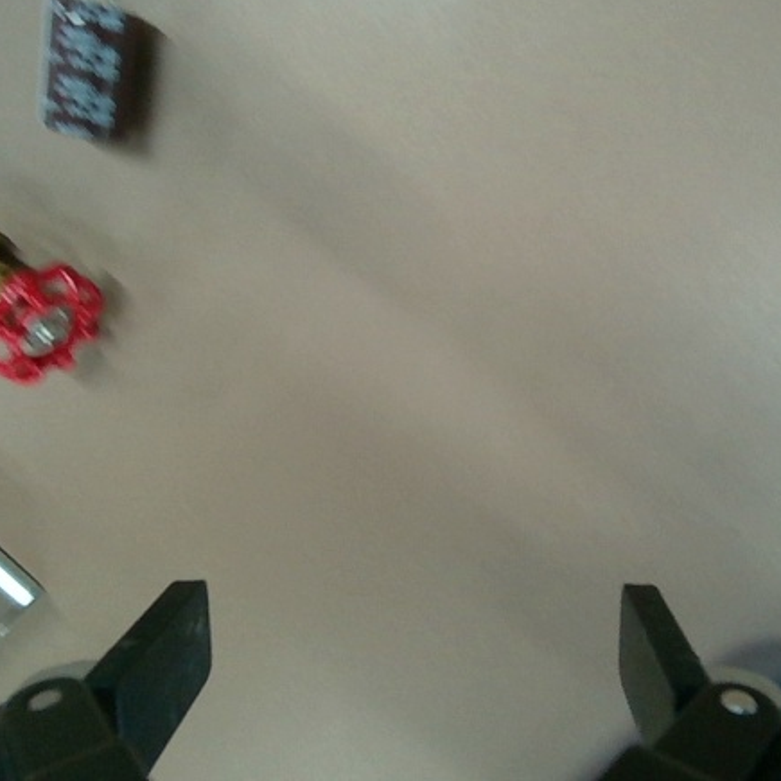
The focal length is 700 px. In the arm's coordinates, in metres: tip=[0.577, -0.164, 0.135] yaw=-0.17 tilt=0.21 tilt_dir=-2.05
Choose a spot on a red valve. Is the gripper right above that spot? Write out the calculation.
Red valve: at (47, 309)
Where the gripper would land: (454, 410)
Error right in the image ≈ -0.150 m
Error up in the image ≈ 0.053 m
Image right, in the arm's axes = (cos(yaw), sin(yaw)) = (cos(-0.17), sin(-0.17)) = (0.986, -0.169)
Image up, in the arm's axes = (-sin(yaw), cos(yaw)) = (0.169, 0.986)
Move = error right × image right + error up × image up = -0.150 × (0.986, -0.169) + 0.053 × (0.169, 0.986) = (-0.139, 0.078) m
New position = tip + move = (0.577, -0.164) + (-0.139, 0.078) = (0.438, -0.086) m
Distance to move = √((-0.139)² + 0.078²) = 0.159 m
Lined up (within 0.02 m)? 0.159 ≥ 0.02, so no
